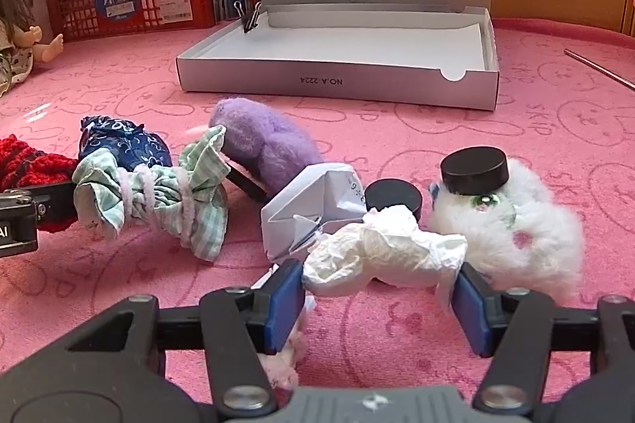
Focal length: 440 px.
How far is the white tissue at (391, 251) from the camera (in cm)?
13.8
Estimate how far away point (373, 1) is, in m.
0.57
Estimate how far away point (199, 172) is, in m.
0.21
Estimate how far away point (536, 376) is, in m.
0.06
